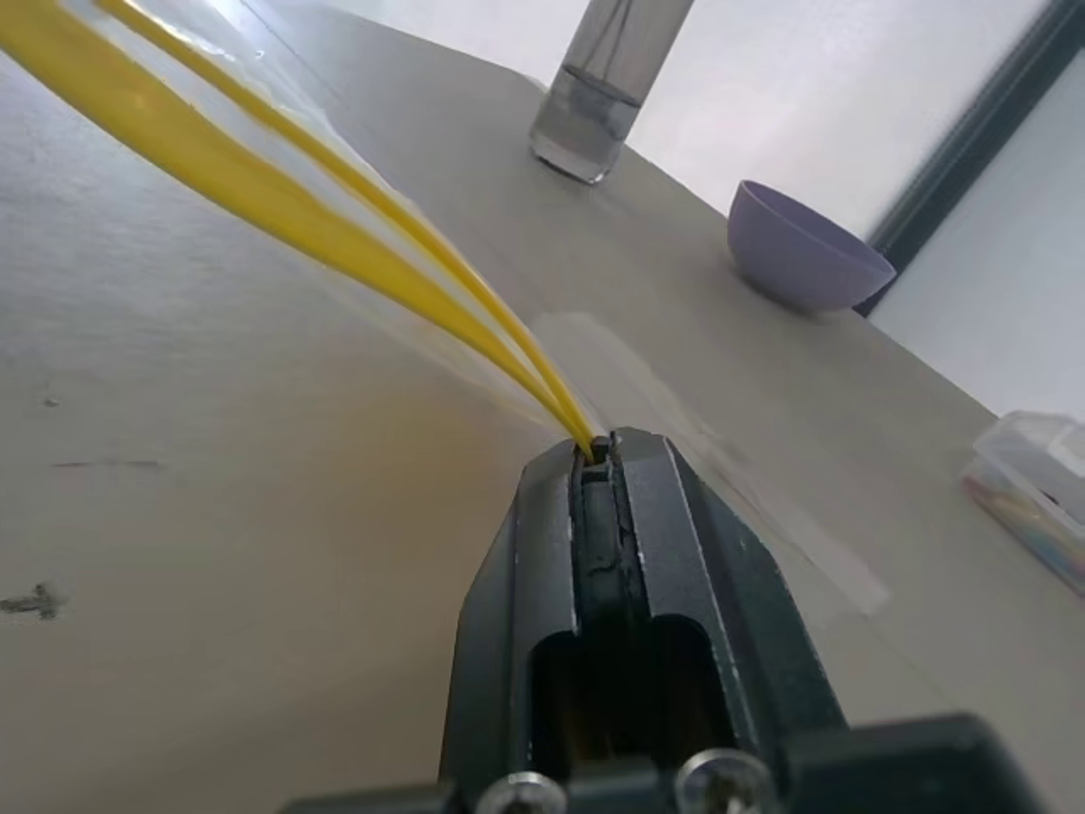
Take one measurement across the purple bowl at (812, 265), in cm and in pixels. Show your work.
Physical span: about 11.7 cm
Opposite edges: (729, 218), (866, 296)
Apparent span = sqrt((866 - 729)^2 + (296 - 218)^2) = 158 px
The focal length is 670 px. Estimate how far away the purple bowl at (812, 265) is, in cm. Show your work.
Depth = focal length * physical span / apparent span = 670 * 11.7 / 158 = 49.6 cm
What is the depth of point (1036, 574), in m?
0.353
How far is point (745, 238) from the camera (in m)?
0.506
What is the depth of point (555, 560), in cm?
6.8
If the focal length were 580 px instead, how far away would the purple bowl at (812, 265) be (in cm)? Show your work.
Depth = focal length * physical span / apparent span = 580 * 11.7 / 158 = 42.9 cm
